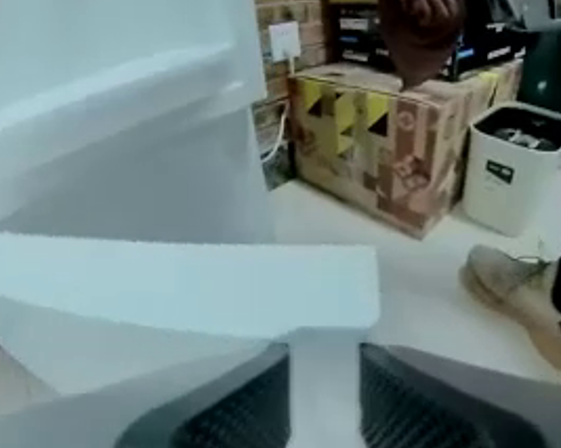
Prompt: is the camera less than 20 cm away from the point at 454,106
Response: No.

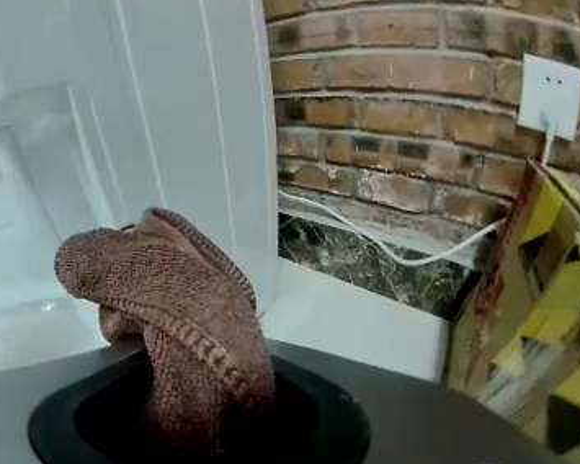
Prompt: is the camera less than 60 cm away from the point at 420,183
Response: Yes.

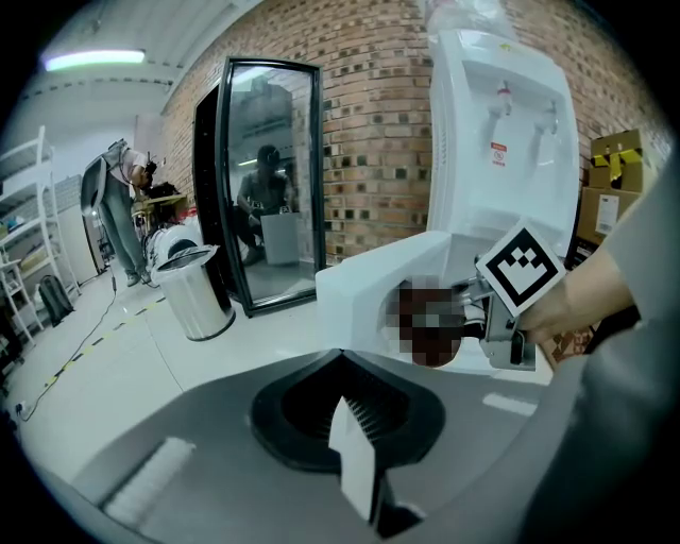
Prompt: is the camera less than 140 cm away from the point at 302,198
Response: Yes.

